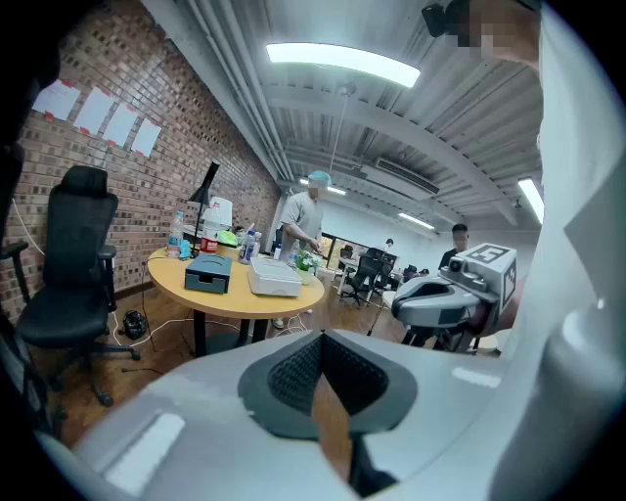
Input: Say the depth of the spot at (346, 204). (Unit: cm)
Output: Somewhere near 383.1 centimetres.
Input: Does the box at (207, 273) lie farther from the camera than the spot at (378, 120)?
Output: No
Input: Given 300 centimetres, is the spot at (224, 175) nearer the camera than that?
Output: Yes
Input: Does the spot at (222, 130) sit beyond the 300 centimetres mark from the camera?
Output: No
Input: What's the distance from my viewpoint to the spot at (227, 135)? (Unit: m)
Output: Estimated at 1.547 metres.
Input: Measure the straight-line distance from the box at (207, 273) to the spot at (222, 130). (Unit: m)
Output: Around 2.142 metres.
